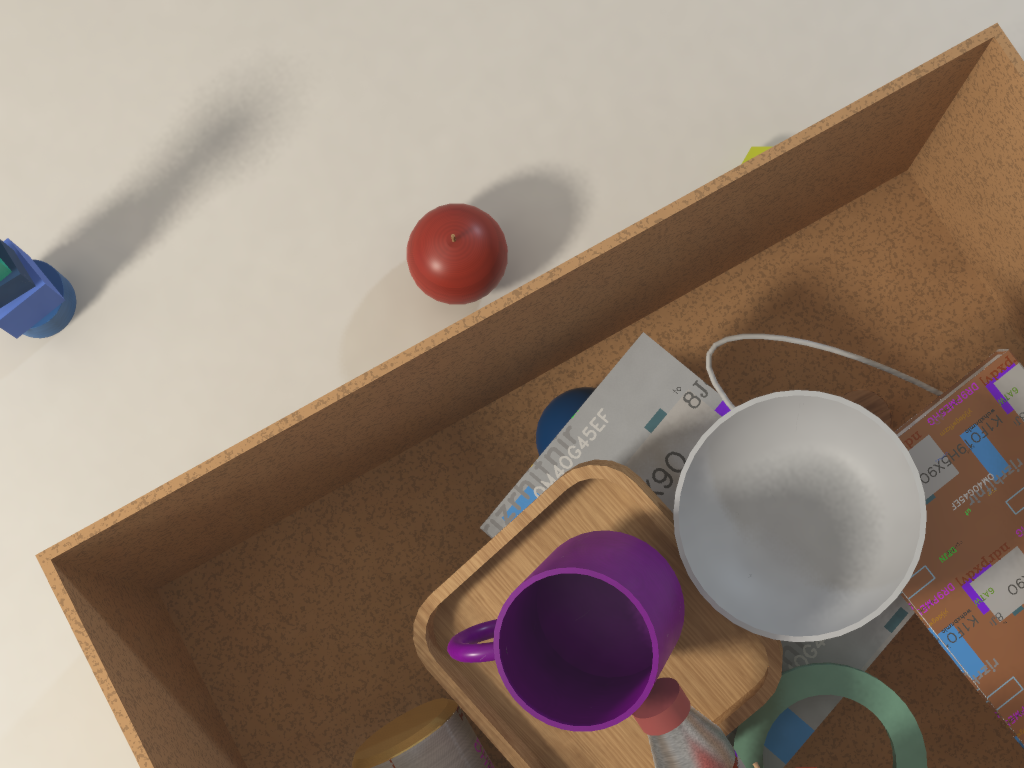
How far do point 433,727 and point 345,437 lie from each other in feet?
0.59

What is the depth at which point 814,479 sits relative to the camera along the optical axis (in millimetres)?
872

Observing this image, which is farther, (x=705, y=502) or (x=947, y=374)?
(x=947, y=374)

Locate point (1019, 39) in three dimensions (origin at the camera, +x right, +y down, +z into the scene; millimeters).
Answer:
(359, -244, 1085)

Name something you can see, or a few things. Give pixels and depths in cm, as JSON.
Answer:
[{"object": "bowl", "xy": [800, 516], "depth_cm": 87.2}]

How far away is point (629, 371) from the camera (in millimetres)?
955

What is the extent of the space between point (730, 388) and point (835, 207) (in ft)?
0.48

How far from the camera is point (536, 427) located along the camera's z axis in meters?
1.04

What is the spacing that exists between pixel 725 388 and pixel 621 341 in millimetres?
77

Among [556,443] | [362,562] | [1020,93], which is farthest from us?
[362,562]

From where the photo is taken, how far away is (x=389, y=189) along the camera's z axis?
3.533 feet

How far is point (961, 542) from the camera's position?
2.891ft

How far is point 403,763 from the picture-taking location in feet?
2.96

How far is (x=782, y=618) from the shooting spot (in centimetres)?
85.2

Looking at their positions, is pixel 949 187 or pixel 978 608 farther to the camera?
pixel 949 187

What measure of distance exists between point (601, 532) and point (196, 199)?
0.41 m

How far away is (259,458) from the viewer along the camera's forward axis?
847 millimetres

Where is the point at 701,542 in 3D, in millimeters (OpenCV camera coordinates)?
(108, 90, 873)
